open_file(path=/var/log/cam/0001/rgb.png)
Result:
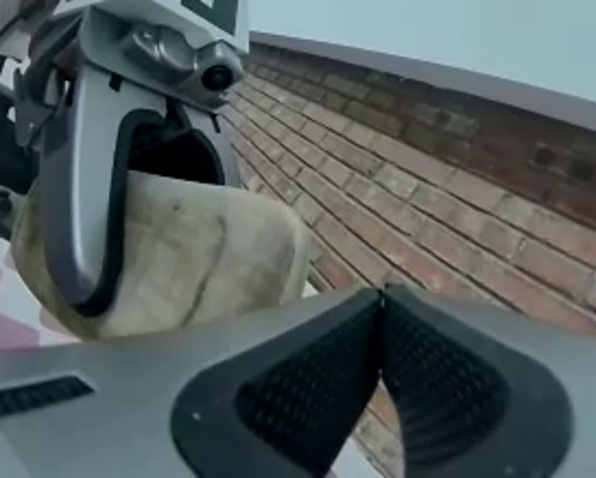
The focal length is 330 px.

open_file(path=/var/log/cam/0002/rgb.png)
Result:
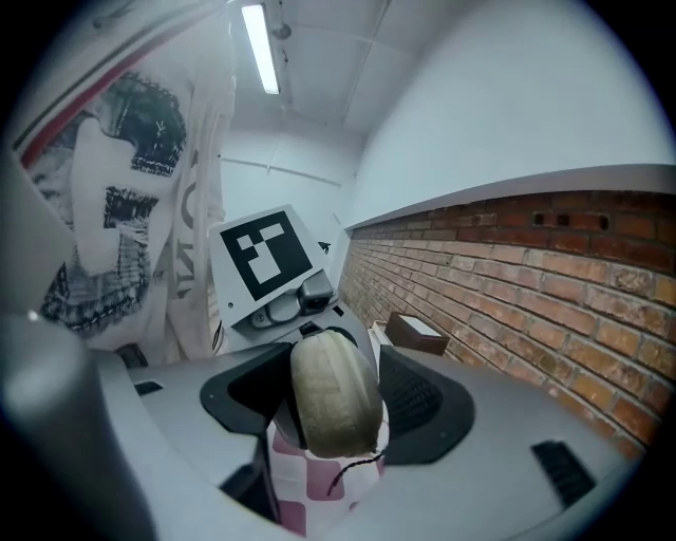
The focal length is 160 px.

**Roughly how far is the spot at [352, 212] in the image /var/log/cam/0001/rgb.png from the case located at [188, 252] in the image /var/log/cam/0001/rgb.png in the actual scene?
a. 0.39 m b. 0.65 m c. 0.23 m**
b

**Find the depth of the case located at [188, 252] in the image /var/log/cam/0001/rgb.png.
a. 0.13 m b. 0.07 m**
a

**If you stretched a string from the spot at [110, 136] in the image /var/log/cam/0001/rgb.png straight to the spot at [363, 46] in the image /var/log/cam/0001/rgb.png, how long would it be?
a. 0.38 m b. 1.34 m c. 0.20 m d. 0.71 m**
d

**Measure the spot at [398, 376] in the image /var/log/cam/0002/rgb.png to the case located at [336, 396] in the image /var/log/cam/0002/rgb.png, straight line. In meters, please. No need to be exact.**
0.03 m

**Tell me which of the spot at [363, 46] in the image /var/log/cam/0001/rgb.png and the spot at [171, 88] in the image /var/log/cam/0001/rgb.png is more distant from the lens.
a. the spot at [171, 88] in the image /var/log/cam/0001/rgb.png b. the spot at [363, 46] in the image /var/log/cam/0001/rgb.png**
b

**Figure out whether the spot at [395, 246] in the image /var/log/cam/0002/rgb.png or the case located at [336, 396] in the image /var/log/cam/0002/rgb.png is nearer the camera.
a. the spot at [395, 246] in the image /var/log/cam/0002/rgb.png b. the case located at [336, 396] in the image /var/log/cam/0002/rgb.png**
b

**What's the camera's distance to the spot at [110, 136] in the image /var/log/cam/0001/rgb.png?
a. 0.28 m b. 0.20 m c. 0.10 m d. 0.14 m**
d

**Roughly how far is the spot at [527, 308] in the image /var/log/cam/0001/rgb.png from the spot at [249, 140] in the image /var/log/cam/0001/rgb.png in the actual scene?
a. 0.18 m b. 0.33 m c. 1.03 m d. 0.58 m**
c

